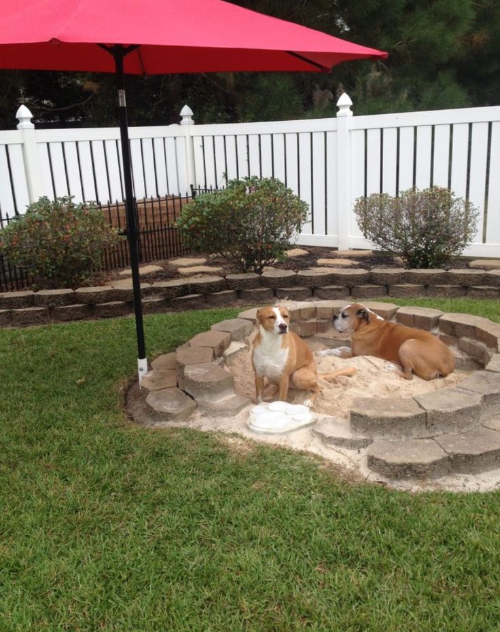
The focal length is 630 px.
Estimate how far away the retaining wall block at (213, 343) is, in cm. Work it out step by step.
Opposite edges: (187, 342), (231, 342)
Actual size ≈ 35.2 cm
Apparent size = 231 - 187 = 44 px
Depth = focal length · actual size / apparent size = 630 · 35.2 / 44 = 504.0 cm
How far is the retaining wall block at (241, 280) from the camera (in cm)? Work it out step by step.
Opposite edges: (226, 281), (261, 279)
Actual size ≈ 39.2 cm
Apparent size = √((261 - 226)² + (281 - 279)²) = 35 px
Depth = focal length · actual size / apparent size = 630 · 39.2 / 35 = 705.6 cm
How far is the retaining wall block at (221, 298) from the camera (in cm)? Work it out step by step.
Opposite edges: (205, 301), (237, 296)
Actual size ≈ 35.7 cm
Apparent size = √((237 - 205)² + (301 - 296)²) = 32 px
Depth = focal length · actual size / apparent size = 630 · 35.7 / 32 = 702.8 cm
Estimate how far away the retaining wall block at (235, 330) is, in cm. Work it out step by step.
Opposite edges: (211, 330), (252, 323)
Actual size ≈ 36.5 cm
Apparent size = √((252 - 211)² + (330 - 323)²) = 42 px
Depth = focal length · actual size / apparent size = 630 · 36.5 / 42 = 547.5 cm
